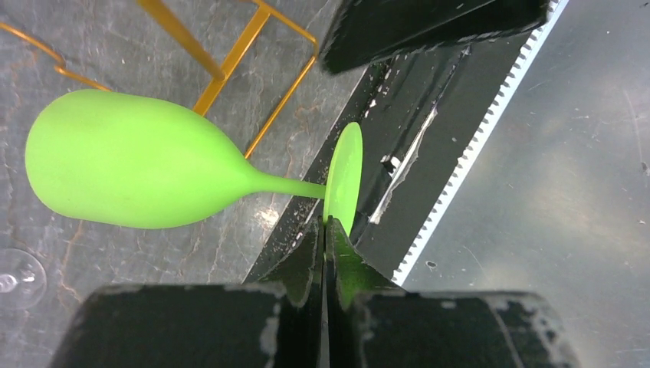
(1) What's the distance from my viewpoint to the spot at pixel (247,188)? Reply in plain English.
Solution: It's about 18.2 cm away.
(2) What's the difference between how far the spot at pixel (585,57) is and how far the spot at pixel (248,30) is from the camera? Reply in plain English.
Solution: 5.4 cm, approximately.
(3) Estimate the distance from the camera to the spot at pixel (249,280). Reply in plain English.
Solution: Close to 36.5 cm.
